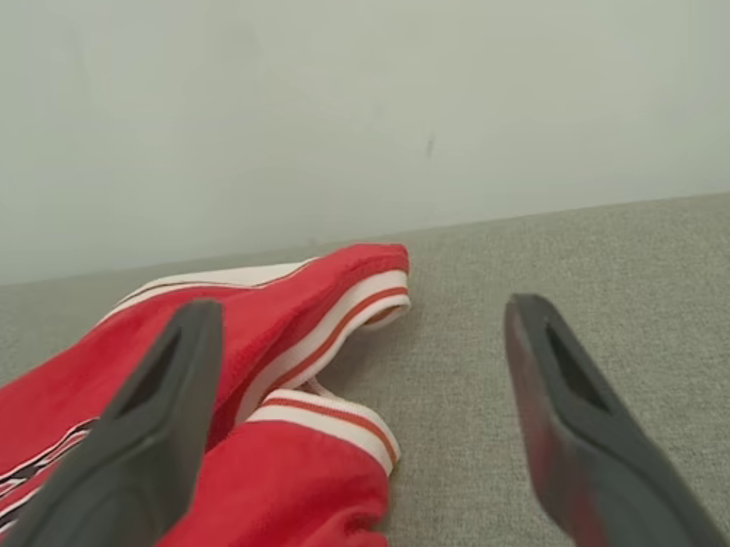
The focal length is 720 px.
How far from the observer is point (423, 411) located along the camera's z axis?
26.5 centimetres

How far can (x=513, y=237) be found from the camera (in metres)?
0.378

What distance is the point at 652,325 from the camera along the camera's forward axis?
0.912 ft

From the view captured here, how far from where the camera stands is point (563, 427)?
0.272ft

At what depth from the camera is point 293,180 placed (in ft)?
1.869

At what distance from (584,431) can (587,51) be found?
1.488 ft

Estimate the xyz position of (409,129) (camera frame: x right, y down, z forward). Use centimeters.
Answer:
(3.4, -10.8, 53.2)

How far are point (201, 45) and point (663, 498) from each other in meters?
0.519

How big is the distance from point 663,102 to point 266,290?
1.149 ft

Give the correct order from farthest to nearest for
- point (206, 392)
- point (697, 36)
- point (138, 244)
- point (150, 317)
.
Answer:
point (138, 244) → point (697, 36) → point (150, 317) → point (206, 392)

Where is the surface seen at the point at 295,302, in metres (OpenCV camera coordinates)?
(-0.025, 0.010, 0.259)

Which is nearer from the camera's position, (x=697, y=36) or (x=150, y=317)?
(x=150, y=317)

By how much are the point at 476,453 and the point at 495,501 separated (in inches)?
0.83

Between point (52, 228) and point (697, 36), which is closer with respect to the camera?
point (697, 36)

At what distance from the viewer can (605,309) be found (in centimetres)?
29.4

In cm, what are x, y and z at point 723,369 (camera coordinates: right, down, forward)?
(12.7, 3.4, 24.8)

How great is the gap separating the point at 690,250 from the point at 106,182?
465 mm

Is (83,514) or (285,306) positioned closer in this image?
(83,514)

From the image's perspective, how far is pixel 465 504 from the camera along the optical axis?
8.87 inches

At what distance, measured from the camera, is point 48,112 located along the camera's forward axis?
57.8 cm

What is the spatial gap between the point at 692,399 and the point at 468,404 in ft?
0.253

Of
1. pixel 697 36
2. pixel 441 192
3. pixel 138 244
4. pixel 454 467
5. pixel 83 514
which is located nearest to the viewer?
pixel 83 514

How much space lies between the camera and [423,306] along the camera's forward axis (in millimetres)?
327
